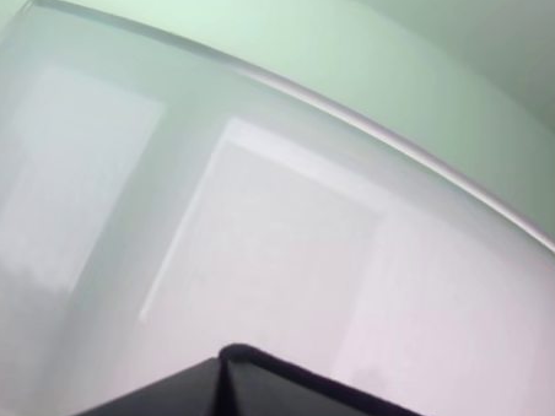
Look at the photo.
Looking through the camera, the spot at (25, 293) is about 691 mm away.
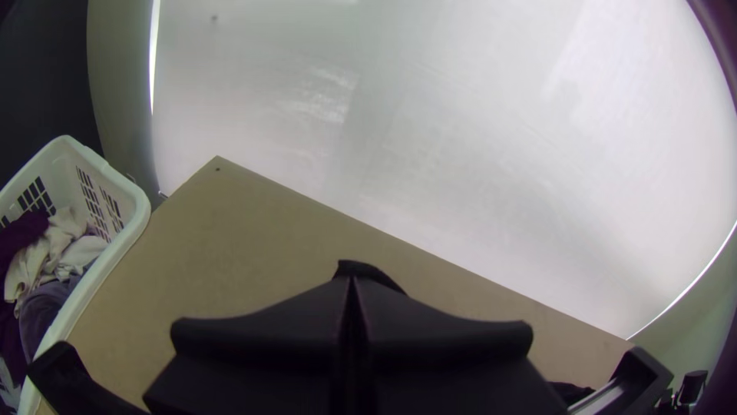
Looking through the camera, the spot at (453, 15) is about 255 mm away.
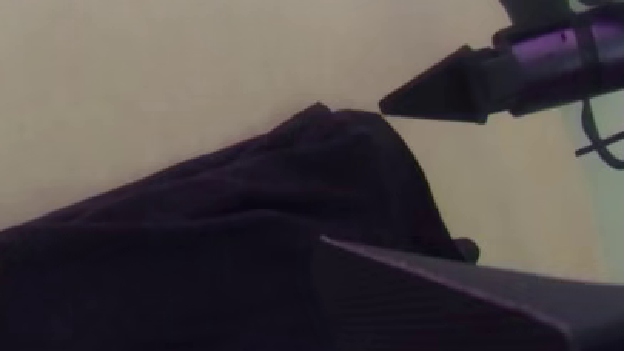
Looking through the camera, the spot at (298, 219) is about 368 mm away.
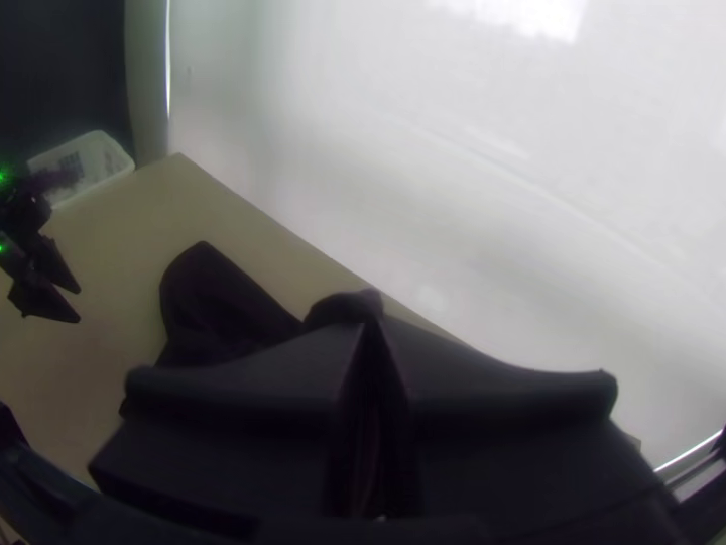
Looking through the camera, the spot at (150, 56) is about 925 mm away.
